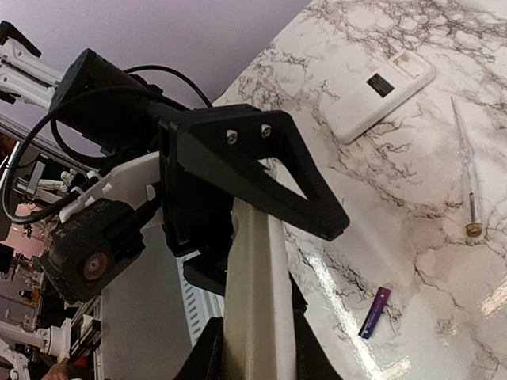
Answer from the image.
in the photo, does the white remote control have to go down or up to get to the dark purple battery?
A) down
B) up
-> A)
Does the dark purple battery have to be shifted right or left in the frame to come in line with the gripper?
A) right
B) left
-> B)
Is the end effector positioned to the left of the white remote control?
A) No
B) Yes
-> B)
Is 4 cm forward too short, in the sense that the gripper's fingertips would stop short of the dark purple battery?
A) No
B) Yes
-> B)
